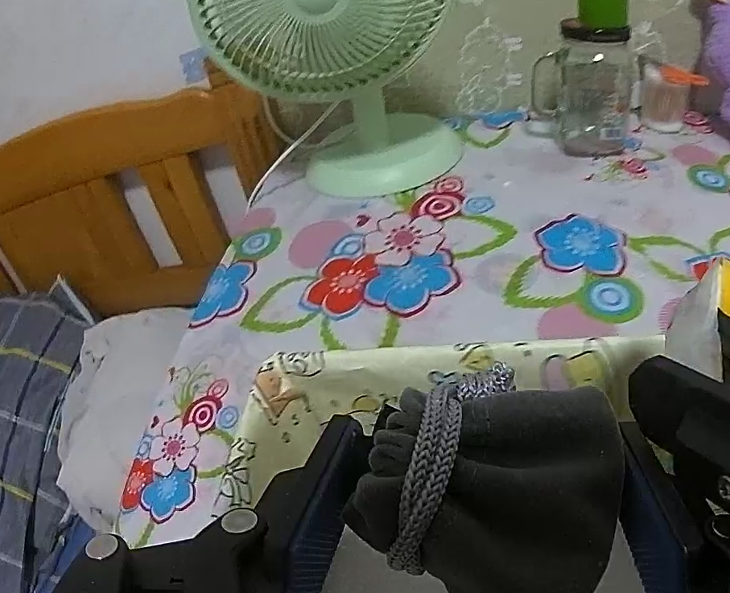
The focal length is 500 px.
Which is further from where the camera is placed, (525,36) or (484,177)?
(525,36)

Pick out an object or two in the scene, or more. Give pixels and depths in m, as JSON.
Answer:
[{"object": "grey pouch", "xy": [516, 500], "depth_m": 0.081}, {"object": "open yellow box", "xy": [313, 388], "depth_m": 0.206}]

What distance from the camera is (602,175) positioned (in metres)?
0.43

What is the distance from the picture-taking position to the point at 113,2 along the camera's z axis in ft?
1.70

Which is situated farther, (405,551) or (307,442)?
(307,442)

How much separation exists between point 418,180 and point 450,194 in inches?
1.55

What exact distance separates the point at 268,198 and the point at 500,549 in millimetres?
485

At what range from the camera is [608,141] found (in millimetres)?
436

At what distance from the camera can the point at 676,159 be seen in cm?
42.8

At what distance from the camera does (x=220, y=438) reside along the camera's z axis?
11.74 inches

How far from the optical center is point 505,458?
0.295ft

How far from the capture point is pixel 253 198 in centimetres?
52.2

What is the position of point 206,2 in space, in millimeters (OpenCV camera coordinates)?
(-141, -231, 335)

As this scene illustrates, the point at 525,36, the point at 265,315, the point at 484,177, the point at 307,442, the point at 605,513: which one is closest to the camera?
the point at 605,513

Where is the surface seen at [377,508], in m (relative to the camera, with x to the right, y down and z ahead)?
(0.001, 0.039, 0.086)

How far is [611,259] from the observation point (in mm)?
338

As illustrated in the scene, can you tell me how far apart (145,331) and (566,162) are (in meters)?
0.49

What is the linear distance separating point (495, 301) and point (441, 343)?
0.169 feet
